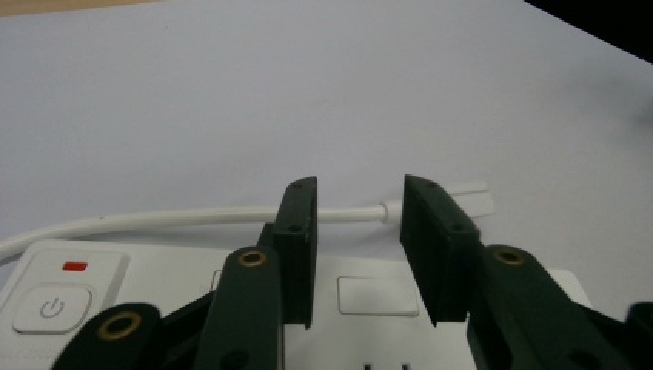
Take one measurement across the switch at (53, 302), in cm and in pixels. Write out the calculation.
Actual span ≈ 1.4 cm
Edge pixels: (53, 285), (53, 332)
Span in pixels = 332 - 285 = 47 px
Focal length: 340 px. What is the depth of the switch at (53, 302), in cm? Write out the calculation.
Distance = focal length · actual span / span in pixels = 340 · 1.4 / 47 = 10.1 cm
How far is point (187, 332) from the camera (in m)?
0.065
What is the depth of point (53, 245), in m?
0.111
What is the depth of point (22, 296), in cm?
9.9
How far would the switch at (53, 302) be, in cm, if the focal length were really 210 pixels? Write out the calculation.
Distance = focal length · actual span / span in pixels = 210 · 1.4 / 47 = 6.3 cm
